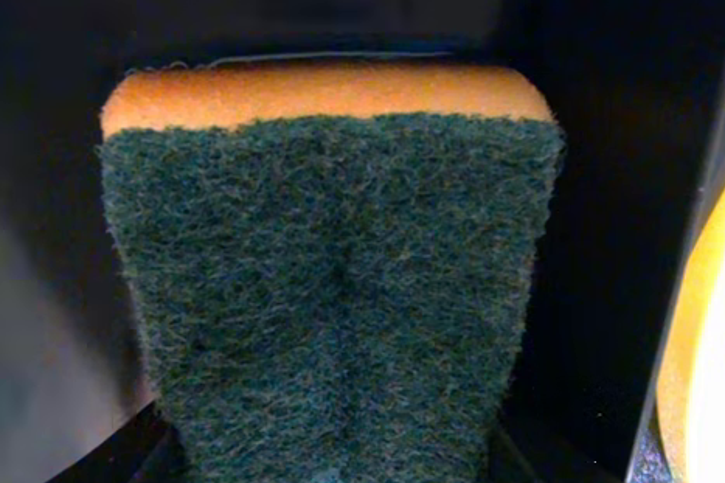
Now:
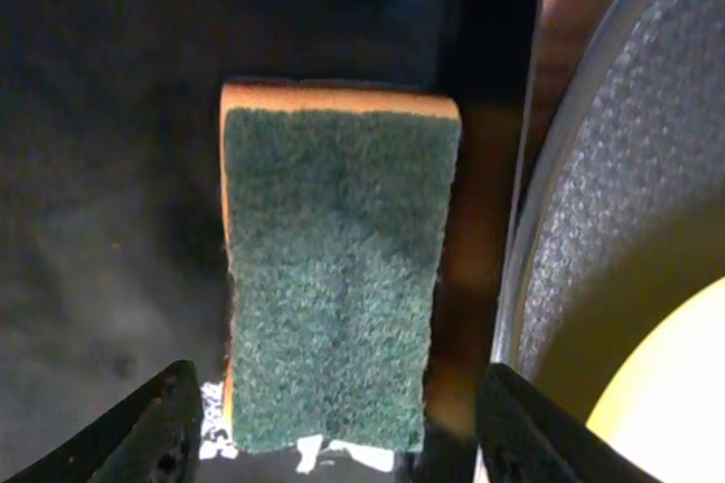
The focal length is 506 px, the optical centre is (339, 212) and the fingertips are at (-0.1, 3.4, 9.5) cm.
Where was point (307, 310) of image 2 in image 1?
[299, 442]
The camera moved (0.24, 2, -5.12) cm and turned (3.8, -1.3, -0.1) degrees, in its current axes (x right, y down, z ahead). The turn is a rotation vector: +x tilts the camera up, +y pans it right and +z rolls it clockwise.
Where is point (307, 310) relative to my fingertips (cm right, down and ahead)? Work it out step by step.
In image 1: (299, 442)
Lens distortion: small
Without the rotation = (299, 442) rotated by (-3.8, 1.3, 0.1) degrees = (309, 483)
Shift in y = 483 - 310 = 173 px
Pixels from centre = 483 - 212 = 271 px
Depth = (focal length * move down - pixels from centre * move ahead) / shift = (506 * 2 - 271 * (-5.12)) / 173 = (1012 - (-1387.52)) / 173 = 2399.52 / 173 = 13.9 cm
Right of the camera = (x - centre x) * depth / focal length = (307 - 339) * 13.9 / 506 = -0.9 cm
Down from the camera = (y - centre y) * depth / focal length = (310 - 212) * 13.9 / 506 = 2.7 cm
From the fingertips = (right, down, depth) - fingertips = (-0.9, 2.7, 13.9) - (-0.1, 3.4, 9.5) = (-0.8, -0.7, 4.4) cm
Between the fingers? no
